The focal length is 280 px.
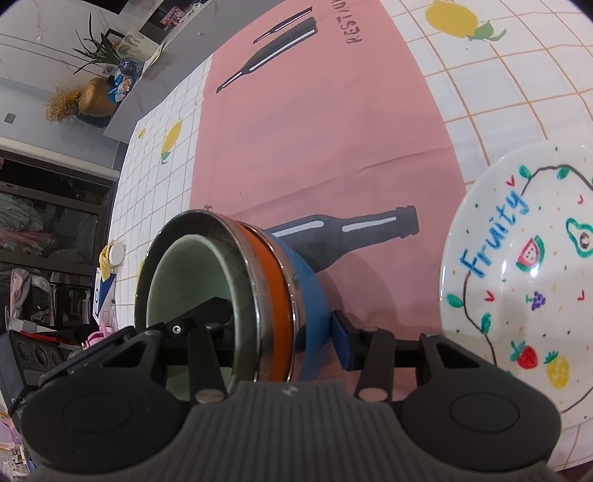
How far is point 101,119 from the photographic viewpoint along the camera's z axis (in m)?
1.674

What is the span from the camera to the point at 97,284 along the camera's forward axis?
0.500 m

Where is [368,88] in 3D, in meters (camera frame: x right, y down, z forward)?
(0.063, -0.134, 0.196)

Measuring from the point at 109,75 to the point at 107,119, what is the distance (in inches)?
15.25

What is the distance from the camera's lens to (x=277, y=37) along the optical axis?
28.8 centimetres

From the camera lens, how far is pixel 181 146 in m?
0.384

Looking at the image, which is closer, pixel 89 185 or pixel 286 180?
pixel 286 180

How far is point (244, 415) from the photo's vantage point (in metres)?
0.049

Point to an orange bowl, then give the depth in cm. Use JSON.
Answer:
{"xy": [276, 293], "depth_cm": 10.9}

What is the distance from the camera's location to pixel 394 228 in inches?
6.69

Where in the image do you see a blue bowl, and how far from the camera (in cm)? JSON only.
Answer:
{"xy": [311, 293], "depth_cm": 12.7}

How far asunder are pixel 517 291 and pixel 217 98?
1.313 feet

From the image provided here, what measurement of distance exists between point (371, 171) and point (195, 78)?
0.424 metres

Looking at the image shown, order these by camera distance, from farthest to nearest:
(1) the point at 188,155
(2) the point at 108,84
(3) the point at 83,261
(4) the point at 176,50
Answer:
(3) the point at 83,261, (2) the point at 108,84, (4) the point at 176,50, (1) the point at 188,155

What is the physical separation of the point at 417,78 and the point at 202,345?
22.3 centimetres

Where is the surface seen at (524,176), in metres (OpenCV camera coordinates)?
(0.119, -0.038, 0.101)

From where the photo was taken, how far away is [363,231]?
0.603ft

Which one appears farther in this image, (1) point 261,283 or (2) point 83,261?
(2) point 83,261

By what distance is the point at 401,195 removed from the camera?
170 mm
